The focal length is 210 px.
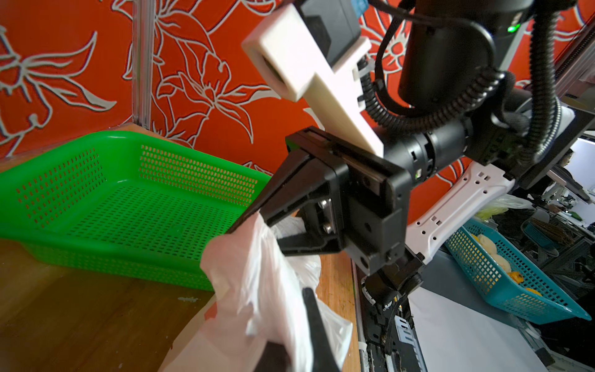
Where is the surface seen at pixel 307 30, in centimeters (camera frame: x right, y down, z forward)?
(0.3, -6.3, 9.4)

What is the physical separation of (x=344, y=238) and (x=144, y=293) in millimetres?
323

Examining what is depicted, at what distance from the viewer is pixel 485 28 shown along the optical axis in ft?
0.38

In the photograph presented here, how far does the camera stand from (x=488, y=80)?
0.12 meters

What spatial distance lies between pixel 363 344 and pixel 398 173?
1.229 feet

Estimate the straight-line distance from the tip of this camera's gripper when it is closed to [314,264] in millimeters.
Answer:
59

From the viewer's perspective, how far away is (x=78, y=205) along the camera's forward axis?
1.146ft

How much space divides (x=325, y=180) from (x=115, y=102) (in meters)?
0.72

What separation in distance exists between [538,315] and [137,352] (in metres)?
0.92

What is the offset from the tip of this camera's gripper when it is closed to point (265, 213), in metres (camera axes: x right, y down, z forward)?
(-0.022, -0.031, 0.032)

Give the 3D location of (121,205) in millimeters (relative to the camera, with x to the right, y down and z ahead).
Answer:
(-338, 46, 390)

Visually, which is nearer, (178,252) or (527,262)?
(178,252)

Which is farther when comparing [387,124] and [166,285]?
[166,285]

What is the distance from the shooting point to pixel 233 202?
1.642 ft

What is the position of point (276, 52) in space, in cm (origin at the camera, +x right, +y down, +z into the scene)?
(-1.1, -5.2, 9.1)

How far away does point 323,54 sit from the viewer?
0.10 m

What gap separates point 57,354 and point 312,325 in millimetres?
339

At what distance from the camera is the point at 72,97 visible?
468 millimetres

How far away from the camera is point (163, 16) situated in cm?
55.2

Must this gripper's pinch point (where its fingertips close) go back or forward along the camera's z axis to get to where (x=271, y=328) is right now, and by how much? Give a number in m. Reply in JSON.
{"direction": "back", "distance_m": 0.017}

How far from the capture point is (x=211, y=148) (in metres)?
0.71

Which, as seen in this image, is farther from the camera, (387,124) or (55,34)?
(55,34)

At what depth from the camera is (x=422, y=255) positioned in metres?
0.38

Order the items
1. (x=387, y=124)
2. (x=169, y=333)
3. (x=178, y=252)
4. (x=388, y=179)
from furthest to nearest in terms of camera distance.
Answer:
(x=178, y=252), (x=169, y=333), (x=387, y=124), (x=388, y=179)

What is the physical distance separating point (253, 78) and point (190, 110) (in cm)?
23.0

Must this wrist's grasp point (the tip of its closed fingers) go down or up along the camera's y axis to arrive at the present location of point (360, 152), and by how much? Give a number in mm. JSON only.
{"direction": "up", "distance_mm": 66}

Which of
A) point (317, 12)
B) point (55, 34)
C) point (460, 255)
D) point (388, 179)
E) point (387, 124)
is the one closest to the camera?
point (317, 12)
